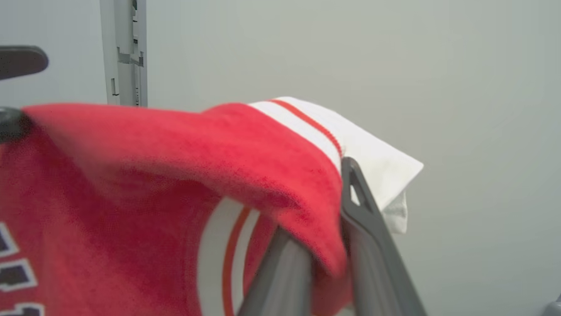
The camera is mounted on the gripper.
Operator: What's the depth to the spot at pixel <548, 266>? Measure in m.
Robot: Approximately 0.510 meters
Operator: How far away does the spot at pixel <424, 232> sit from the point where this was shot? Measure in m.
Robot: Approximately 0.593 meters
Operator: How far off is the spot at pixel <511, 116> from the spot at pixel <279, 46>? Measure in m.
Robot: Approximately 0.429 meters
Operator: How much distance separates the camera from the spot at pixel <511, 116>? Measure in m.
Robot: Approximately 0.461 meters
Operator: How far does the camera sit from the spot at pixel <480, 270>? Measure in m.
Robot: Approximately 0.569 meters
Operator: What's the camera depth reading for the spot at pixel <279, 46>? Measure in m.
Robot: Approximately 0.585 meters
